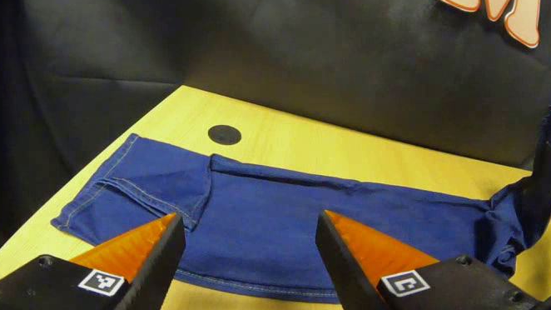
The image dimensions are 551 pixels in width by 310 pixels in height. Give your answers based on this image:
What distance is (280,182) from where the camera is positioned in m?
0.33

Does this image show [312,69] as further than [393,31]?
Yes

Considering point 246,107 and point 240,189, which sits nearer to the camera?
point 240,189

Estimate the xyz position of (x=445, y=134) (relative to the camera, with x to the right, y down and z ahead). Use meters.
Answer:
(0.344, -0.030, 0.459)

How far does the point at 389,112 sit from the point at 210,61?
1.113 ft

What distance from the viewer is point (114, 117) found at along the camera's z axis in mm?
478

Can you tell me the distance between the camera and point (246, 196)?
0.30 meters

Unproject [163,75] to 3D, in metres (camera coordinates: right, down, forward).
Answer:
(-0.215, -0.168, 0.455)

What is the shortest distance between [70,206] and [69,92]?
1.188ft

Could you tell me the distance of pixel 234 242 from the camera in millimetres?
249

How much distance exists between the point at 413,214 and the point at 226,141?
0.30m

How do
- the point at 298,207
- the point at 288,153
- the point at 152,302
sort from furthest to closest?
1. the point at 288,153
2. the point at 298,207
3. the point at 152,302

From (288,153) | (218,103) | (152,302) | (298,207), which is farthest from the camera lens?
(218,103)

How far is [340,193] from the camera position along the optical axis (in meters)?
0.34

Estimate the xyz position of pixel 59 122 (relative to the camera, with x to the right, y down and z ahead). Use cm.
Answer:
(-47.9, -5.8, 44.7)

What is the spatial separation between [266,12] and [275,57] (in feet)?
0.29

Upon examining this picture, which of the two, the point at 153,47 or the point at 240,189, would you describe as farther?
the point at 153,47

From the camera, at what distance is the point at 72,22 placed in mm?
329

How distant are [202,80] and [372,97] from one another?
0.31 meters

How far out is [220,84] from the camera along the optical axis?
46.7cm

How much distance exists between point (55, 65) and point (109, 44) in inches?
5.43

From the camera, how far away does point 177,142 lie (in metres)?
0.36

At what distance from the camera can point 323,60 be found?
1.304 ft
